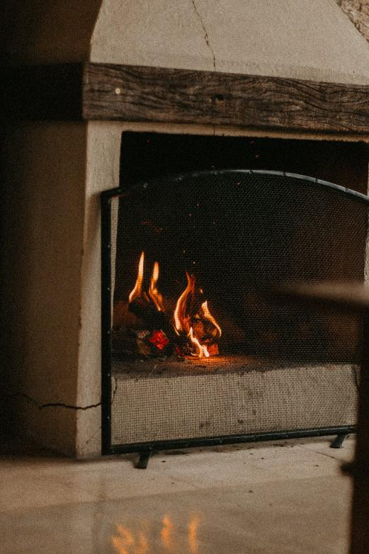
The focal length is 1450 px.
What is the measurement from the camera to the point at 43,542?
4.32m

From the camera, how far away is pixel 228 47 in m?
5.79

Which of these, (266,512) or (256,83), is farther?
(256,83)

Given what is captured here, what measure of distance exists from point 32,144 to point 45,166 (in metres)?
0.19

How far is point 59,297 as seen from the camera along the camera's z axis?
224 inches

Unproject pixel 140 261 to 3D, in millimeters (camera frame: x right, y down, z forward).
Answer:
(-174, -60, 5732)

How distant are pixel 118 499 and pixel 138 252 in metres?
1.13

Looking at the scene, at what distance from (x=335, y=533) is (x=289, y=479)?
84 centimetres

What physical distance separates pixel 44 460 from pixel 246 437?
0.81 meters

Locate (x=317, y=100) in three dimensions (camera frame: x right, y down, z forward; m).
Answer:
(0.55, -0.73, 6.01)

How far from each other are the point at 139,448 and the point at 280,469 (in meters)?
0.56

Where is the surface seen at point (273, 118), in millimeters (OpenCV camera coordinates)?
(359, -641, 5860)

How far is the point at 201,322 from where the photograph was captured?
608 centimetres

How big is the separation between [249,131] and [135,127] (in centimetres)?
56

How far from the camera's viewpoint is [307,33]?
6110mm

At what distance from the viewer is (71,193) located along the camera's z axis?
5.57 meters

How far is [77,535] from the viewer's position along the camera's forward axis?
174 inches

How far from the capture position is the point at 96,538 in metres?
4.38

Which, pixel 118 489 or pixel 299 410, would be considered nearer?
pixel 118 489

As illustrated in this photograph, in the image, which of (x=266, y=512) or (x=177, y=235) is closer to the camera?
(x=266, y=512)

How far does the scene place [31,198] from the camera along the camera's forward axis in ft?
19.6
